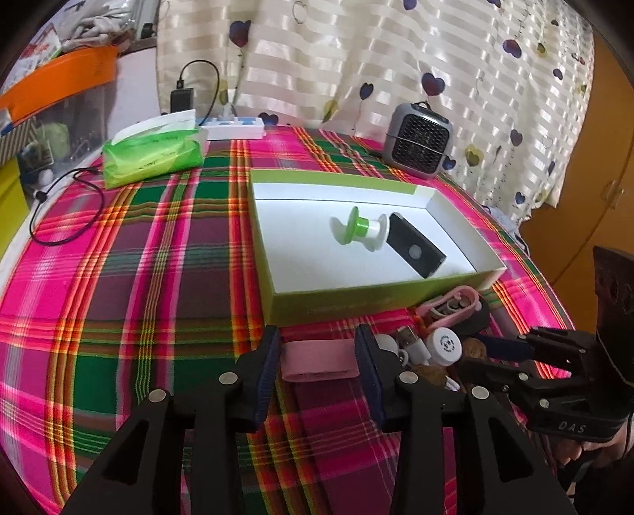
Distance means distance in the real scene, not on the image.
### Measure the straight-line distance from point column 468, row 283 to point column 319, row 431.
Approximately 17.6 centimeters.

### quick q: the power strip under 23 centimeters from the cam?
No.

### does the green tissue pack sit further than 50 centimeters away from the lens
No.

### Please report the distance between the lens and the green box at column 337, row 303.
Approximately 14.4 centimeters.

